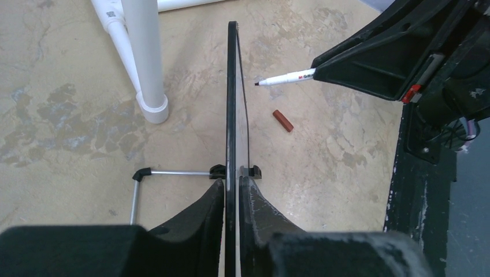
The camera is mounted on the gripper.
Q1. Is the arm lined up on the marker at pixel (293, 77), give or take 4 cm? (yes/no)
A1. no

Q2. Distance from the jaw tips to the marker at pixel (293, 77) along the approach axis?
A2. approximately 12.9 cm

